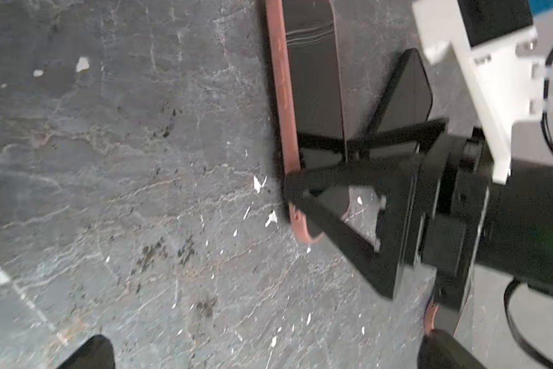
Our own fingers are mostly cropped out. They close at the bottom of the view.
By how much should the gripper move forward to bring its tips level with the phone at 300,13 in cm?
18.2 cm
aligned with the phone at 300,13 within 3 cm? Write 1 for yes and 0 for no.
0
